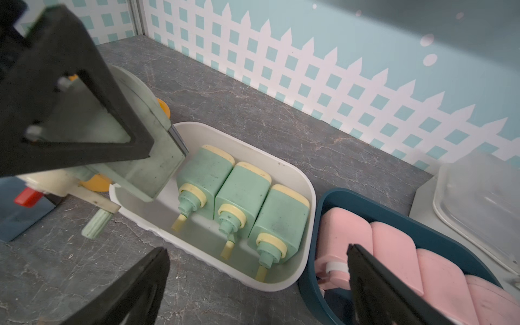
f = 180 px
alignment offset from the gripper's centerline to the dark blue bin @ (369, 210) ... right by 17 centimetres and down by 10 centimetres
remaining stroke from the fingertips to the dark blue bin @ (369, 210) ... 15 centimetres
